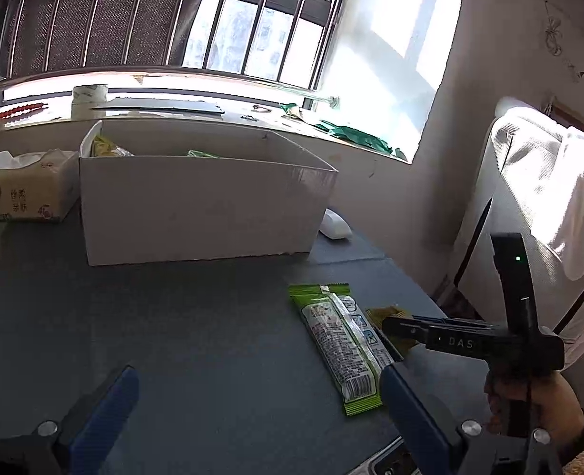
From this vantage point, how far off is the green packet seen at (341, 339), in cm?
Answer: about 25.4 cm
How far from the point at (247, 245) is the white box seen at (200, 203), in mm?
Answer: about 83 mm
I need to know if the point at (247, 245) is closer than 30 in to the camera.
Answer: yep
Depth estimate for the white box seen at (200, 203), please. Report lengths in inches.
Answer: about 11.2 in
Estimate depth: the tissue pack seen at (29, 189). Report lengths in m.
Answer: about 0.260 m
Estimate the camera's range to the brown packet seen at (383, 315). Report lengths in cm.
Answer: about 28.2 cm
